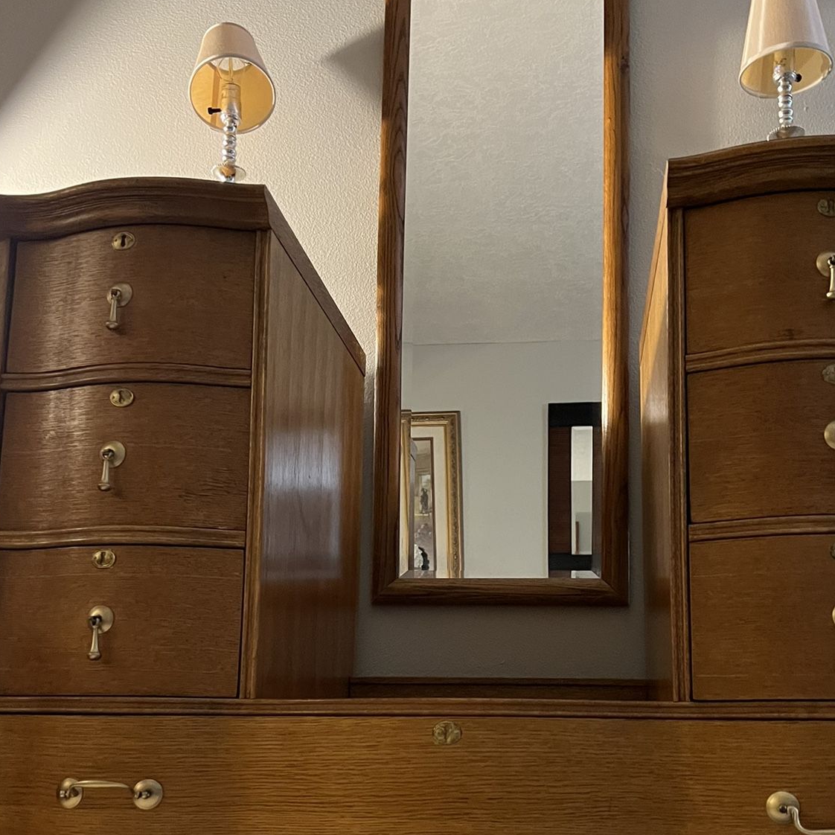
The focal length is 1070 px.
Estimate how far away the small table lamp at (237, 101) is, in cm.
173.6
